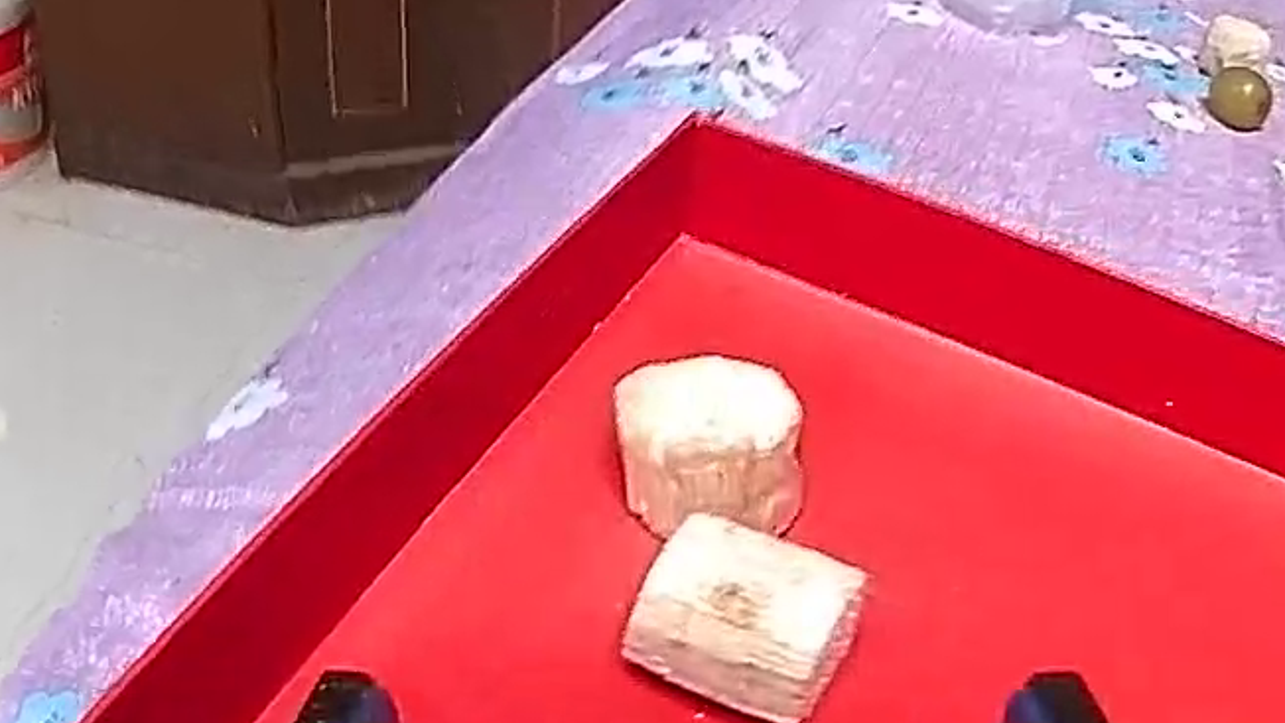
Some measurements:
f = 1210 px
Of the two, the red tray @ (1063, 467) and the pale sugarcane chunk @ (745, 619), which one is farther back? the red tray
Check whether the width of the pale sugarcane chunk @ (745, 619) is under 2.6 in. (Y/N) Y
How far apart, point to point, are the pale sugarcane chunk @ (745, 619) and the red tray @ (1063, 467)? ~4.2 in
